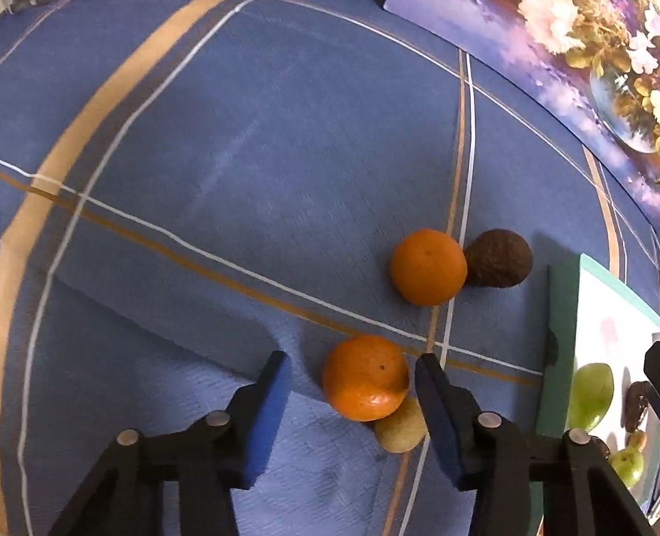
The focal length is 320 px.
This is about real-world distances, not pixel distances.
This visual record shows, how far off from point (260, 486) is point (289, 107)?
19.1 centimetres

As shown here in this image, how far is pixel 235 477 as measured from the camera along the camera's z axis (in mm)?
61

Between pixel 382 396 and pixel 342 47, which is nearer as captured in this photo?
pixel 382 396

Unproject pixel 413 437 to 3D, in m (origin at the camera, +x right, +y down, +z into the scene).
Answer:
(0.034, 0.070, 0.113)

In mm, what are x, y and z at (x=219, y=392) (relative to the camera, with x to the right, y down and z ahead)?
(-46, 50, 116)

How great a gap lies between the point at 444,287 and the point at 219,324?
97 mm

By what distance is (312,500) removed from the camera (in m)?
0.112

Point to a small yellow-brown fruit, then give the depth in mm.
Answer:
(400, 427), 113 mm

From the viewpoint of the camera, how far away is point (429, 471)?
12.9cm

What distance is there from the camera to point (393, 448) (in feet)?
0.368

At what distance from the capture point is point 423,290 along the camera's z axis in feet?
0.433

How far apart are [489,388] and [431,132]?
0.162 m

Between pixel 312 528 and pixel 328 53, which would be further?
pixel 328 53

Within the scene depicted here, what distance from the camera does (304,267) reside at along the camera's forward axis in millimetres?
140

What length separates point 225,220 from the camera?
136 mm

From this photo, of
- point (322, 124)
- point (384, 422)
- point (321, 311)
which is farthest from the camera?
point (322, 124)

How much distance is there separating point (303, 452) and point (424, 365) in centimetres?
6.5

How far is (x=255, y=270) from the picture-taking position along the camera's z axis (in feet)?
0.439
